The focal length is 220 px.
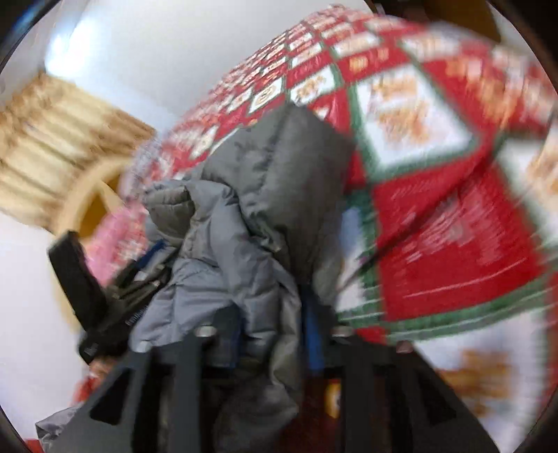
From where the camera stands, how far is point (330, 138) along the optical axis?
106 mm

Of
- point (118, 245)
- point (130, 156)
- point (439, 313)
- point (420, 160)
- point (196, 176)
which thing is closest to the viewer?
point (439, 313)

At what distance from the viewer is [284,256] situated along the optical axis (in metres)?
0.103

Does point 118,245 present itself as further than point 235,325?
Yes

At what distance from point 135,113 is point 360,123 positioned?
2.252 metres

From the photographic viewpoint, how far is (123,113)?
1.343 metres

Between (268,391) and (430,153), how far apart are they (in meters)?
0.150

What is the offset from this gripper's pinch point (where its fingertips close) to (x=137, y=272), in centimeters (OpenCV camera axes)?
(-13.4, -0.2, 5.3)

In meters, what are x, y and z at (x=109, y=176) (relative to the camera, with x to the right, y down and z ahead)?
(-1.218, -0.453, 1.225)

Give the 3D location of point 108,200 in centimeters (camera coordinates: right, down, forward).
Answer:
(-116.4, -26.4, 118.8)

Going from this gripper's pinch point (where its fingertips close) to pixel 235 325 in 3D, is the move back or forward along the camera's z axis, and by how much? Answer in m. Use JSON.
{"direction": "back", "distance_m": 0.045}

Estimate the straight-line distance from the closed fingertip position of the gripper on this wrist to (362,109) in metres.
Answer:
0.153

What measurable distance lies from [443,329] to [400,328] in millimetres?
20

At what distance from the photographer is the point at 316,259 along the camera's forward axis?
11.3 centimetres

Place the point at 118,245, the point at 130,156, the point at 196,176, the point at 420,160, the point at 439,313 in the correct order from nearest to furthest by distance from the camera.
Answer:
the point at 439,313, the point at 420,160, the point at 196,176, the point at 118,245, the point at 130,156

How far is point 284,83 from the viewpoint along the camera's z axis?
26.1 cm

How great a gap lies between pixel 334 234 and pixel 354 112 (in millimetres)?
105

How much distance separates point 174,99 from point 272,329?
2431 millimetres

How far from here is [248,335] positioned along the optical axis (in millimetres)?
91

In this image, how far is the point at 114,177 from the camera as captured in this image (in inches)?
49.48

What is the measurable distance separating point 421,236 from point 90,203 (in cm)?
167.3

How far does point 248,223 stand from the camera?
10.8cm

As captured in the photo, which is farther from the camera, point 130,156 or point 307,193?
point 130,156

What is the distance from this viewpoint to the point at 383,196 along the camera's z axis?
0.102m

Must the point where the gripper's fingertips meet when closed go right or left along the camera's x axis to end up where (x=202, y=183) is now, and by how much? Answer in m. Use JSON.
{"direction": "left", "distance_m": 0.045}

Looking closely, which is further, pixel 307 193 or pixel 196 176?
pixel 196 176

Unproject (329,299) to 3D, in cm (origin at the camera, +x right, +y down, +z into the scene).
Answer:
(3.0, 3.3, 10.9)
